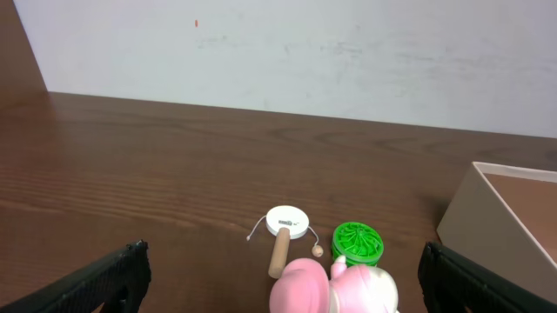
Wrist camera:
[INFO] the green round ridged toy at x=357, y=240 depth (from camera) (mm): 291
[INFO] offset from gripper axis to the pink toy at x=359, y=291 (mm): right 63 / down 122
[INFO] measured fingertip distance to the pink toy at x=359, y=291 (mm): 161
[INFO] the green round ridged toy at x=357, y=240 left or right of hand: right
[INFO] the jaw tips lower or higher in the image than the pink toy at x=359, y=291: higher
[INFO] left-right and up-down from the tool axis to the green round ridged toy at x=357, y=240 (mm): right 79 / down 133
